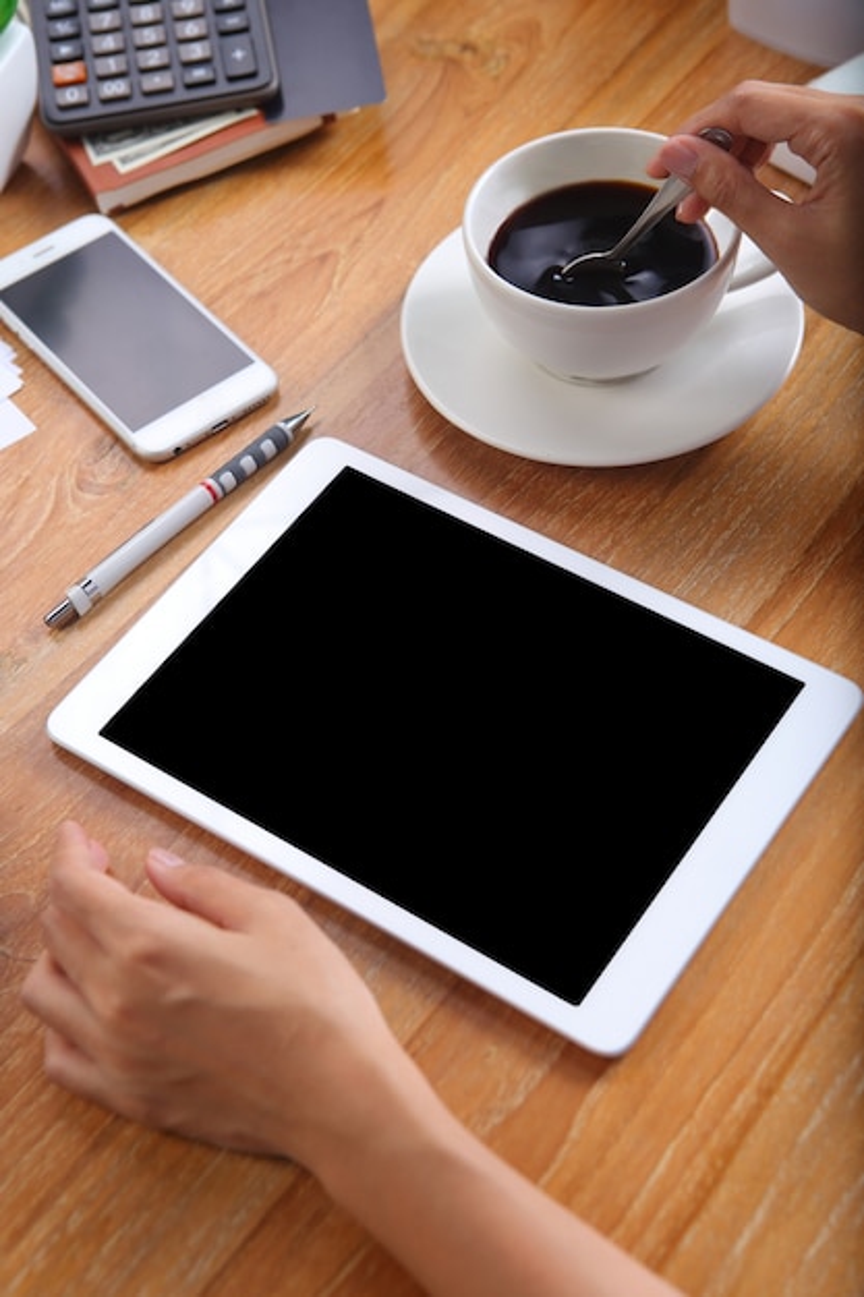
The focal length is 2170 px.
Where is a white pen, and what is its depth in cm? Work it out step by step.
Position in the image: (173, 521)
Opposite edges: (46, 624), (311, 411)
Size in the image = sqrt((311 - 46)^2 + (624 - 411)^2) = 340 px
Actual size ≈ 12.6 cm
Distance from the camera = focal length * actual size / size in the image = 2170 * 12.6 / 340 = 80.4 cm
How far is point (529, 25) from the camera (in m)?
0.948
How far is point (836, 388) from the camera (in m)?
0.824
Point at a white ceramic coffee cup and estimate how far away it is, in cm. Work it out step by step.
Position in the image: (591, 326)
Opposite edges: (492, 164), (674, 351)
Size in the image = sqrt((674 - 492)^2 + (351 - 164)^2) = 261 px
Actual size ≈ 9.5 cm
Distance from the camera = focal length * actual size / size in the image = 2170 * 9.5 / 261 = 79.0 cm
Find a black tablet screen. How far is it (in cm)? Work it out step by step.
Position in the image: (456, 724)
Opposite edges: (183, 643), (717, 804)
Size in the image = sqrt((717 - 183)^2 + (804 - 643)^2) = 558 px
Actual size ≈ 19.3 cm
Distance from the camera = focal length * actual size / size in the image = 2170 * 19.3 / 558 = 75.1 cm
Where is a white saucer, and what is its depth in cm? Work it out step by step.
Position in the image: (593, 409)
Opposite edges: (407, 363), (780, 384)
Size in the image = sqrt((780 - 407)^2 + (384 - 363)^2) = 374 px
Actual size ≈ 14.1 cm
Distance from the camera = focal length * actual size / size in the image = 2170 * 14.1 / 374 = 81.8 cm
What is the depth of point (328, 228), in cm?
89.3
